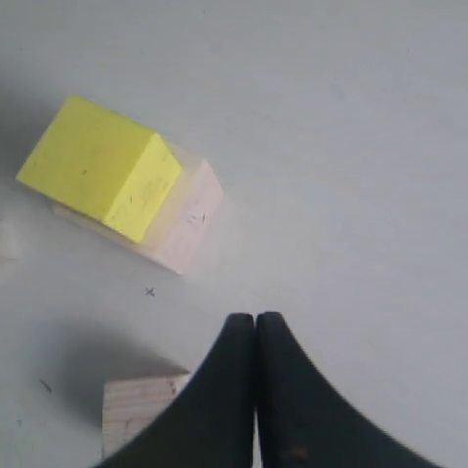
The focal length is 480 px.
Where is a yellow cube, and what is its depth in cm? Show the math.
Pixel: (99, 163)
Opposite edges: (44, 134), (165, 196)
Span in pixels = √((165 − 44)² + (196 − 134)²) = 136 px
Physical span ≈ 8.0 cm
Depth = focal length × physical span / span in pixels = 480 × 8.0 / 136 = 28.2 cm
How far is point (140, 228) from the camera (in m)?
0.31
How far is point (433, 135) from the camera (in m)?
0.40
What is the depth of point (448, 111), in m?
0.40
